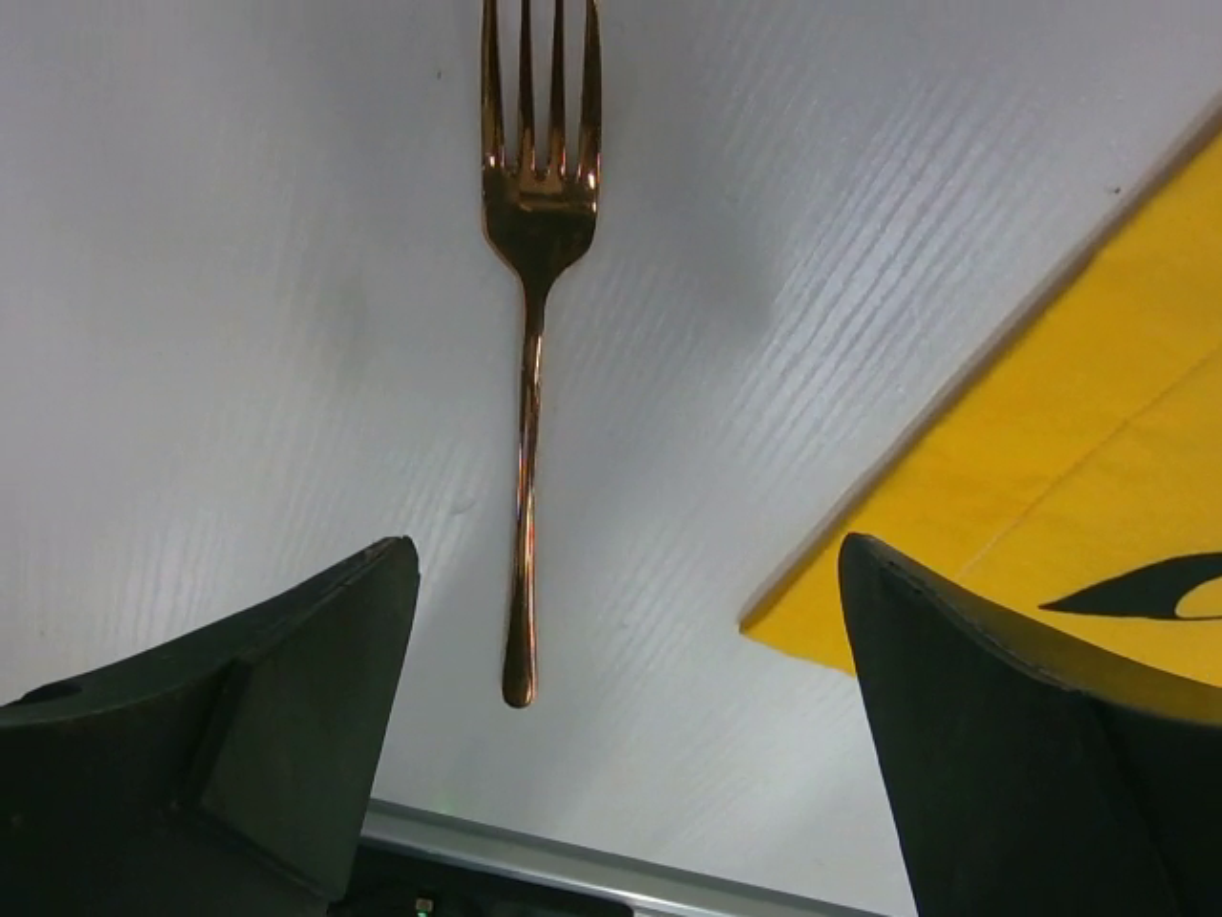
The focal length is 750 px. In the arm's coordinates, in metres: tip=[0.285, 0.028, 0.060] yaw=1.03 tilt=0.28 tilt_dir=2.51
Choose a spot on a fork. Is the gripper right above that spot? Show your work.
Fork: pixel (526, 383)
Spot straight below the gripper: (622, 433)
Error right in the picture ≈ -0.023 m
Error up in the picture ≈ 0.015 m
Picture right, in the arm's axes = (cos(yaw), sin(yaw)) = (cos(1.03), sin(1.03)) = (0.515, 0.857)
Picture up, in the arm's axes = (-sin(yaw), cos(yaw)) = (-0.857, 0.515)
Move = error right · picture right + error up · picture up = -0.023 · (0.515, 0.857) + 0.015 · (-0.857, 0.515) = (-0.025, -0.012) m
Target = tip + move = (0.285, 0.028) + (-0.025, -0.012) = (0.260, 0.016) m
Length of the move = √((-0.025)² + (-0.012)²) = 0.028 m
Lined up (within 0.02 m)? 0.028 ≥ 0.02, so no
